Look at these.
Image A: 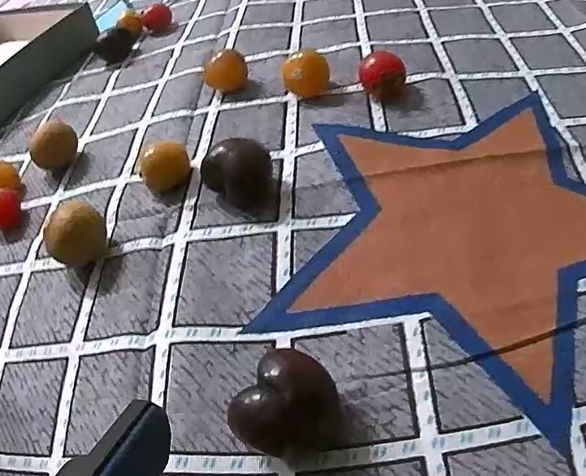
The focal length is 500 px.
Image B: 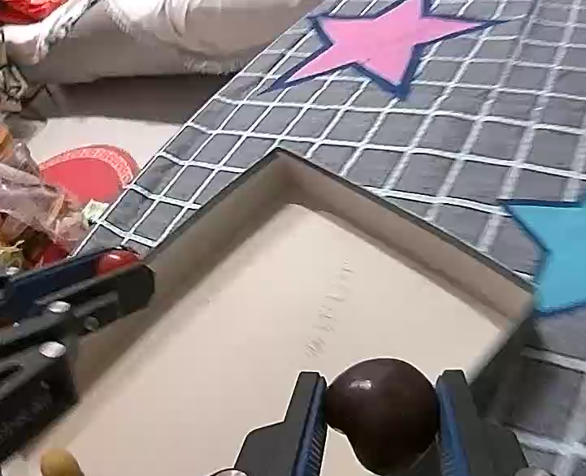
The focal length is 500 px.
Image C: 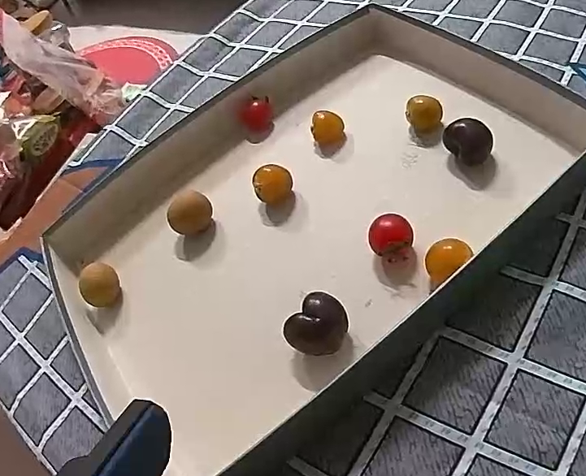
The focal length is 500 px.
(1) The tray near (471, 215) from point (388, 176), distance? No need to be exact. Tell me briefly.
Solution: Just about 6 cm.
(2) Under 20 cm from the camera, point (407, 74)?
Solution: no
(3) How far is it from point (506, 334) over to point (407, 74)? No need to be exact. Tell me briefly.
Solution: Approximately 20 cm.
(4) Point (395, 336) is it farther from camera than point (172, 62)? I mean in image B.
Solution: no
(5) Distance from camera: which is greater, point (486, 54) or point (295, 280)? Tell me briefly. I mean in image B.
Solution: Point (486, 54), I'd say.
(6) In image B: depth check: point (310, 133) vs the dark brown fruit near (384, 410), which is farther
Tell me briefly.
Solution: Point (310, 133) is deeper.
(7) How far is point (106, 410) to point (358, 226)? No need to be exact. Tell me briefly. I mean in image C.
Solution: The distance is about 16 cm.
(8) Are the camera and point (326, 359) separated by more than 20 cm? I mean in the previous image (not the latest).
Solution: yes
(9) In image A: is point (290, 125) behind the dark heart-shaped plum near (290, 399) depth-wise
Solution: yes
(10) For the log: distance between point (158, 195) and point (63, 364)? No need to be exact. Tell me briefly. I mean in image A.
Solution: Looks like 8 cm.
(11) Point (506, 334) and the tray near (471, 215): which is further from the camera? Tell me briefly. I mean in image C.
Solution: The tray near (471, 215) lies farther out.
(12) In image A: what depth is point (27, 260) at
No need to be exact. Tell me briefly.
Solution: It's roughly 20 cm from the lens.
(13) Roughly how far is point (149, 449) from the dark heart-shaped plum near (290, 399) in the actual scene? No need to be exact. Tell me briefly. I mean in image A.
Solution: That's roughly 4 cm.
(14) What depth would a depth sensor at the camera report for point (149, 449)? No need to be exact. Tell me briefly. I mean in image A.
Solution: About 10 cm from the camera.
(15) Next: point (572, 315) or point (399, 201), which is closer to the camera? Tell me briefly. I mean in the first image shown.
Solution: It looks like point (572, 315) is nearer.
